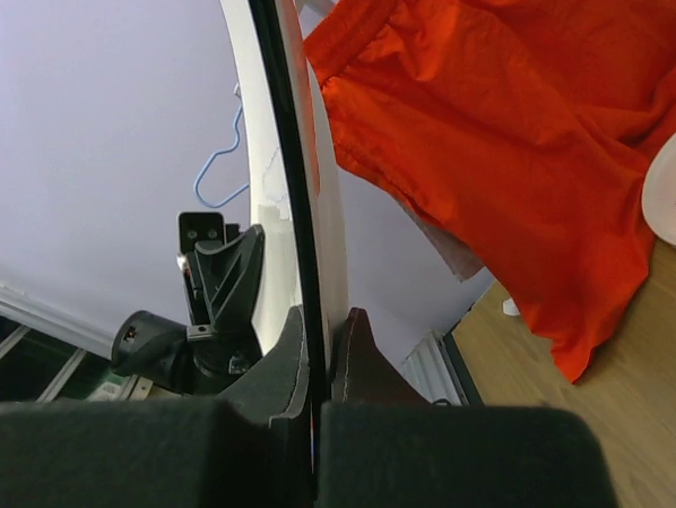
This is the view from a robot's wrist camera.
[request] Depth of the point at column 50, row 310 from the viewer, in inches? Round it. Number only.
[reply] 30
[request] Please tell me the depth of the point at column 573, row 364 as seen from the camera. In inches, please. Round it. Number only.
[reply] 19
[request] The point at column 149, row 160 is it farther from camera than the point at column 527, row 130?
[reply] Yes.
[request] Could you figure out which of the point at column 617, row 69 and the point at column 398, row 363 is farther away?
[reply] point at column 398, row 363
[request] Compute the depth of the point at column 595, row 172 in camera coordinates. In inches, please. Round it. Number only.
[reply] 20
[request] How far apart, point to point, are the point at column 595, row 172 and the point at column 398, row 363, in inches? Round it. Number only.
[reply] 20
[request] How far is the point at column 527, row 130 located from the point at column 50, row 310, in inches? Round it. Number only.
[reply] 31
